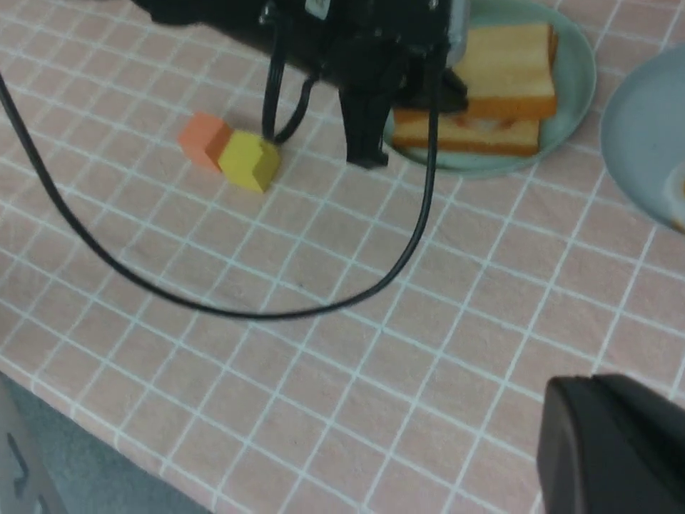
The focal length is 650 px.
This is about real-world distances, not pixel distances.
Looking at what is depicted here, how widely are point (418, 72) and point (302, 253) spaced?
18.3 cm

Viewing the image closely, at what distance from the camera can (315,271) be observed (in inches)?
20.80

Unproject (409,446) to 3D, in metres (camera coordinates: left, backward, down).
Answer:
(-0.047, -0.454, 0.132)

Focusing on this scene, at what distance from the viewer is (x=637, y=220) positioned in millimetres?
498

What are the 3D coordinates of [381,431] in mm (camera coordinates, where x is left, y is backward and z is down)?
(-28, -463, 124)

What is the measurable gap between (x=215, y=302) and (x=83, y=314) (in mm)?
121

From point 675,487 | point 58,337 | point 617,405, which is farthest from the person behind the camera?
point 58,337

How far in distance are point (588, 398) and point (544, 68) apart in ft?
1.549

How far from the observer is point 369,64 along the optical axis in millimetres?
402

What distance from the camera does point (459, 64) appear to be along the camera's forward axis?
546 millimetres

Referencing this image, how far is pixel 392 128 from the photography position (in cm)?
56.7

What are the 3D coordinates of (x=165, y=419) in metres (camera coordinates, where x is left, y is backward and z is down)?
(0.137, -0.497, 0.126)

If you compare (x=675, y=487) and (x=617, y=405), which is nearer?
(x=675, y=487)

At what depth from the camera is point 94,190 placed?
61.2cm

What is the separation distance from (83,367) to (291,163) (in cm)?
24.9

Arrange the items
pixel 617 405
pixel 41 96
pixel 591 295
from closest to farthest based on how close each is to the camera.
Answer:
pixel 617 405, pixel 591 295, pixel 41 96

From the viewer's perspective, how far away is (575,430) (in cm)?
9.6

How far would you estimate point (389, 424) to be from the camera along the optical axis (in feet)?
1.520

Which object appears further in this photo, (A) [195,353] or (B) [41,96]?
(B) [41,96]

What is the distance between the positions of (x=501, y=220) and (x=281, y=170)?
0.196 m

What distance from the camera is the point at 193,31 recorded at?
0.683 metres

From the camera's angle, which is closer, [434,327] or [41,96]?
[434,327]

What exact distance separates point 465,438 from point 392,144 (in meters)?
0.252
